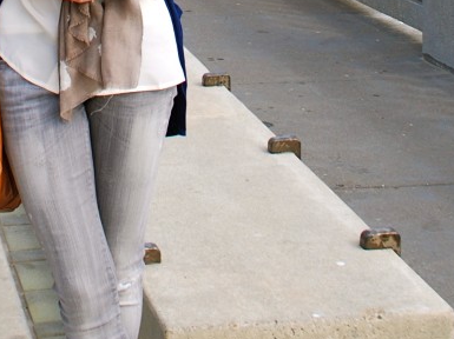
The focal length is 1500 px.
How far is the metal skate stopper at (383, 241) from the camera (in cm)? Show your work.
Edges: (359, 237), (401, 243)
Physical size: about 11.1 cm
Apparent size = sqrt((401 - 359)^2 + (243 - 237)^2) = 42 px
Depth = focal length * physical size / apparent size = 1500 * 11.1 / 42 = 396.4 cm
